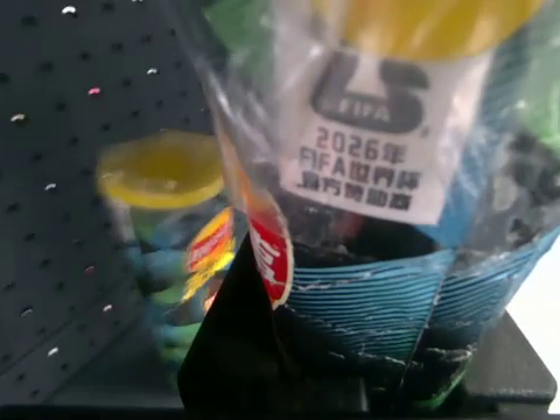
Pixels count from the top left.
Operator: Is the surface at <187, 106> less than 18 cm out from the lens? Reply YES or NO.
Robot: NO
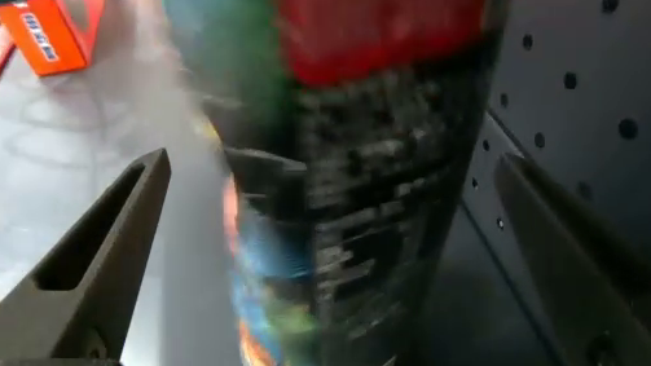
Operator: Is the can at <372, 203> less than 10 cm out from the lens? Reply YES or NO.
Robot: YES
